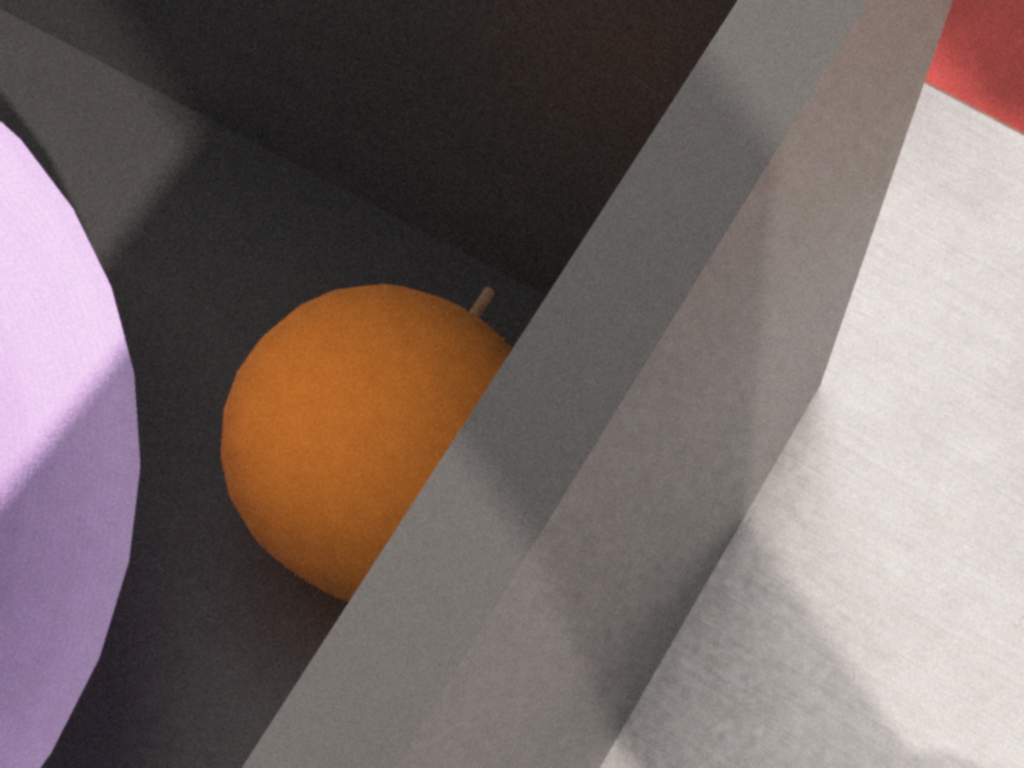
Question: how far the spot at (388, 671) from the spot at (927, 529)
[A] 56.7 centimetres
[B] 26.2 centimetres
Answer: [B]

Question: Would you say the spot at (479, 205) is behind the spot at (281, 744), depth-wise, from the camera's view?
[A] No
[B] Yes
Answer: [B]

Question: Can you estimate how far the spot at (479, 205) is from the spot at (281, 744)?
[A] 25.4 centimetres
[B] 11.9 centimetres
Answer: [A]

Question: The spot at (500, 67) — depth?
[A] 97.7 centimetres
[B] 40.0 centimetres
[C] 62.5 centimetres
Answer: [B]

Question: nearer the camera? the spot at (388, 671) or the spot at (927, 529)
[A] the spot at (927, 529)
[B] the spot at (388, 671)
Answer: [B]

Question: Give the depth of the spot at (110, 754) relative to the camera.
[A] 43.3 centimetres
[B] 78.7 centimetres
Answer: [A]

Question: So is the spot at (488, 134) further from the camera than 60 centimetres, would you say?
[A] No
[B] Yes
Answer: [A]

